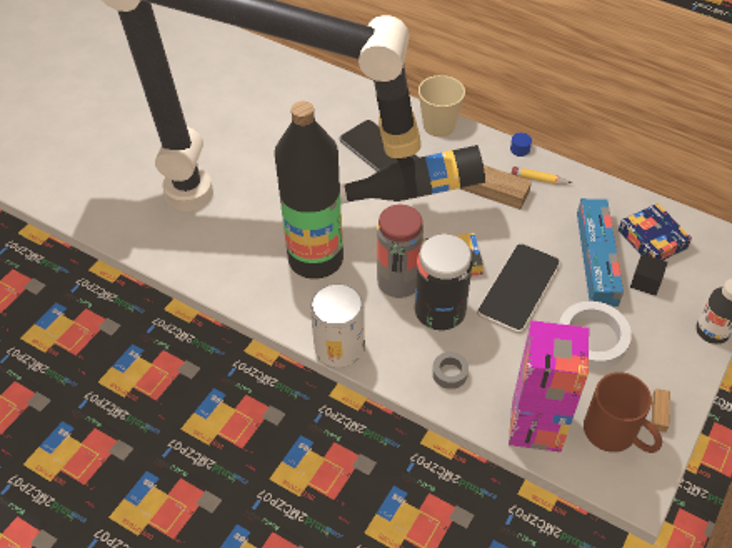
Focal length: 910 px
Question: What's farther from the viewpoint: the box at x=549, y=385 or the spot at x=501, y=277? Return JSON.
Answer: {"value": "spot at x=501, y=277"}

Question: Between the cup at x=441, y=94 and the block at x=649, y=275, which is at greater depth? Return JSON.
Answer: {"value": "cup"}

Question: At what distance from the camera does the spot at x=147, y=44 appear? (Unit: meters) Return JSON.
Answer: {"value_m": 1.26}

Question: Now find how far the box at x=549, y=385 is from the block at x=649, y=275. (Unit: meters) Return JSON.
Answer: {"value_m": 0.36}

Question: Compute the norm of the vector from the spot at x=607, y=210 to the cup at x=441, y=94. (Unit: meters) Return JSON.
Answer: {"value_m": 0.37}

Question: What depth would a depth sensor at the camera report for the spot at x=601, y=265? (Unit: meters) Return JSON.
Answer: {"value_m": 1.38}

